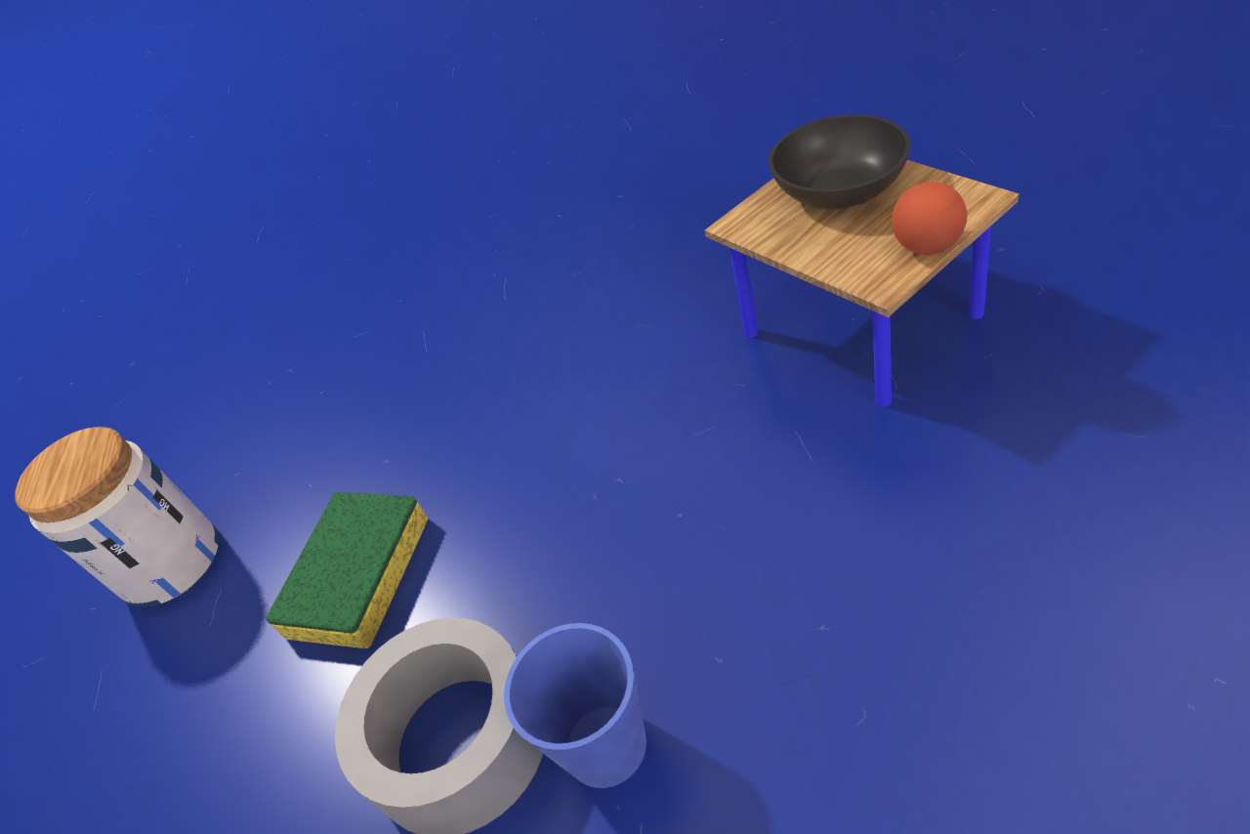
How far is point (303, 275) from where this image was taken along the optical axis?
92.6 cm

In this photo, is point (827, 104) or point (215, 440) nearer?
point (215, 440)

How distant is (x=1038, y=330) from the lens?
637mm

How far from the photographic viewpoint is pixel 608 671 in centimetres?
48.4

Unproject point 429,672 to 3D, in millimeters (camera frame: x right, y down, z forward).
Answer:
(-120, 156, 534)

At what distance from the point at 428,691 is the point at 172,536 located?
0.772 feet

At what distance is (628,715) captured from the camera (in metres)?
0.437

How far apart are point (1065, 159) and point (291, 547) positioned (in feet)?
2.371

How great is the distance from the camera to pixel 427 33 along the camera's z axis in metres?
1.318

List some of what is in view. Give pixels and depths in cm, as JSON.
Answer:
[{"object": "sponge", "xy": [349, 569], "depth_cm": 59.7}]

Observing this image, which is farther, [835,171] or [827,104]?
[827,104]

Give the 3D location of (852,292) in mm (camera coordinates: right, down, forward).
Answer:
(144, -79, 555)

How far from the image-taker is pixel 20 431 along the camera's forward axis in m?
0.851

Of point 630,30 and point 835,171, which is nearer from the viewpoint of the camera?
point 835,171

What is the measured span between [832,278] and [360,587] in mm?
373

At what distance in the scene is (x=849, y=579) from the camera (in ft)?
1.758

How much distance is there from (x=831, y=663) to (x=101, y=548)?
1.600 feet

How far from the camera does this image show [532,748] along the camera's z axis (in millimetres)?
492
